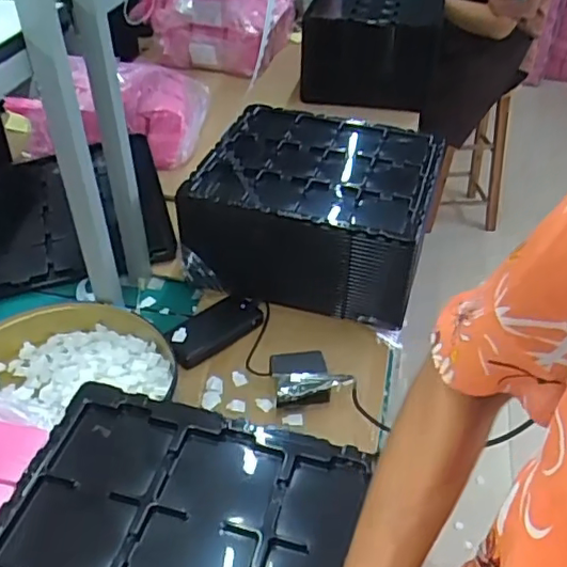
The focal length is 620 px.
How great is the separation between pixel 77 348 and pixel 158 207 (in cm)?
36.5

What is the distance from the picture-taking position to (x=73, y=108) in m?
0.745

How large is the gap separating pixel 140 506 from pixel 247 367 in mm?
403

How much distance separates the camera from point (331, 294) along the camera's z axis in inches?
41.33

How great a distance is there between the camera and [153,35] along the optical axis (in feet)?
6.008

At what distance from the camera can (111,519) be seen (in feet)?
1.715

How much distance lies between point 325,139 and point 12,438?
2.325 feet

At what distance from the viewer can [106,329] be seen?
3.136 ft

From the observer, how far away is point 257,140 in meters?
1.087

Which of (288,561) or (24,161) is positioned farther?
(24,161)

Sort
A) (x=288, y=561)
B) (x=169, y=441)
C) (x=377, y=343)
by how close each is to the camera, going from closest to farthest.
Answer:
(x=288, y=561), (x=169, y=441), (x=377, y=343)

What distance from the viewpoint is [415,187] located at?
3.204 feet

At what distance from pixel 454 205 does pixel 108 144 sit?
5.592 ft

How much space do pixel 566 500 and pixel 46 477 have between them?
433 mm

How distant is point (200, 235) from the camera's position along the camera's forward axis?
1006mm

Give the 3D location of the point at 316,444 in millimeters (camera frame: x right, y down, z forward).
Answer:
(31, 150, 573)

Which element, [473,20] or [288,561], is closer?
[288,561]

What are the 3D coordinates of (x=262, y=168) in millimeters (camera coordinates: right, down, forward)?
(-35, -190, 1023)

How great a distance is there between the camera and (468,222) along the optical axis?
2.480 metres

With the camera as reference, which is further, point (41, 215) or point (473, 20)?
point (473, 20)

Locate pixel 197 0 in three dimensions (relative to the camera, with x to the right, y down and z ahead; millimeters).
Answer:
(-235, -770, 1697)

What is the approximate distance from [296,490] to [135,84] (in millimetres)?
1052

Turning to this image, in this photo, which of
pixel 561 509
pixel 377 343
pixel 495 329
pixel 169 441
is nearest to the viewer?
pixel 561 509
